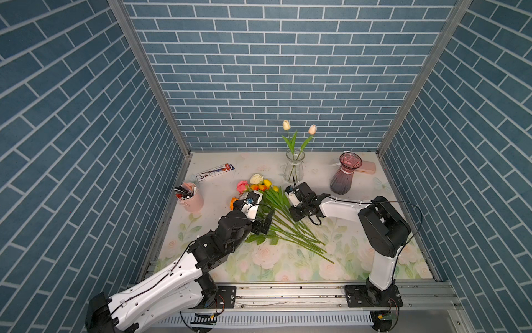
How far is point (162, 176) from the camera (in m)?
1.01
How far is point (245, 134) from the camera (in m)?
1.18
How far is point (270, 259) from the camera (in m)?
0.85
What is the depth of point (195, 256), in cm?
51.1
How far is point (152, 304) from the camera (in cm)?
45.3
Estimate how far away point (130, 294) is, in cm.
43.6
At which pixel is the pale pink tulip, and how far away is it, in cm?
(312, 130), 93.5 cm
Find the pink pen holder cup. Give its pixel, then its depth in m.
(189, 196), 0.896 m
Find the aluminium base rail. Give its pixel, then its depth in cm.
(224, 303), 73.6 cm
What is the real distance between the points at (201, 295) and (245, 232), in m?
0.24
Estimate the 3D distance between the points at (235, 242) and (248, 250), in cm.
34.0
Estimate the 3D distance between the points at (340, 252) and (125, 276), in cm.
84.1
